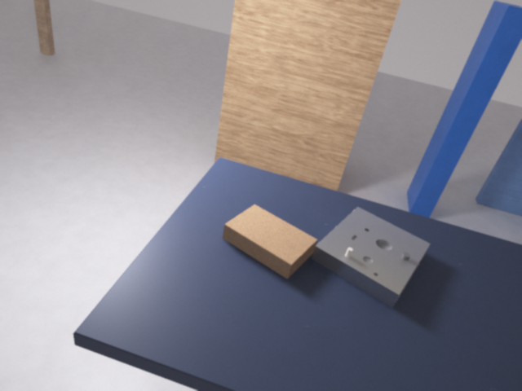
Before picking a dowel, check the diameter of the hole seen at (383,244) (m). 0.032m
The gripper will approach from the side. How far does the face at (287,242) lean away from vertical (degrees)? 90°
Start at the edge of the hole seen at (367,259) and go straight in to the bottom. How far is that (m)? 0.004m
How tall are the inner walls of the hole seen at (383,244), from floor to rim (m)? 0.010m
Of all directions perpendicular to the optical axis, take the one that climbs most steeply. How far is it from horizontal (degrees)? 57°
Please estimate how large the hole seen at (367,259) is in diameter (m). 0.019m
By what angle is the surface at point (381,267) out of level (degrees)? 0°
